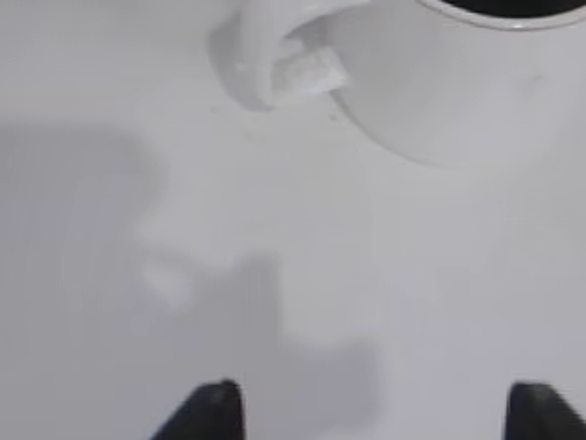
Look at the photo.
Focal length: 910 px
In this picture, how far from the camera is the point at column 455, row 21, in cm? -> 21.7 centimetres.
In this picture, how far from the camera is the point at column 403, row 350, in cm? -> 27.5 centimetres.
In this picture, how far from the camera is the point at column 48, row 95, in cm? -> 30.1 centimetres.
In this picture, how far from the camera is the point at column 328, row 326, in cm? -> 27.8 centimetres.
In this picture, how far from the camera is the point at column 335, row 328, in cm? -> 27.7 centimetres.
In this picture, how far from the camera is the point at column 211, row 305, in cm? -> 28.0 centimetres.
